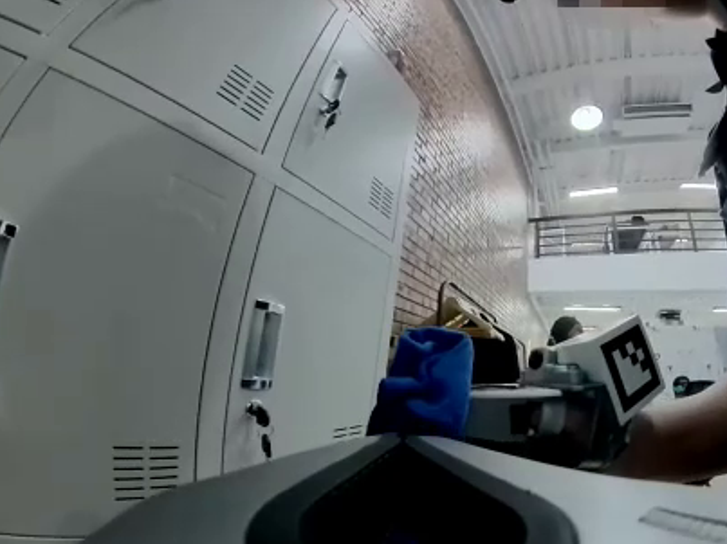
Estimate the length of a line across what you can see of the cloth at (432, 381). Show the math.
Actual size ≈ 5.0 cm
Edge pixels: (385, 378), (471, 385)
Size in pixels = √((471 - 385)² + (385 - 378)²) = 86 px
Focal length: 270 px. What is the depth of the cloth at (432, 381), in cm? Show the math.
Distance from the camera = focal length · actual size / size in pixels = 270 · 5.0 / 86 = 15.7 cm
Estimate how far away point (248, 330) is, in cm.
29.0
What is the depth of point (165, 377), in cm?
21.2
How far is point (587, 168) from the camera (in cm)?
396.4
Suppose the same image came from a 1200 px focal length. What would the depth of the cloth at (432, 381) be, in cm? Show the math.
Distance from the camera = focal length · actual size / size in pixels = 1200 · 5.0 / 86 = 69.8 cm
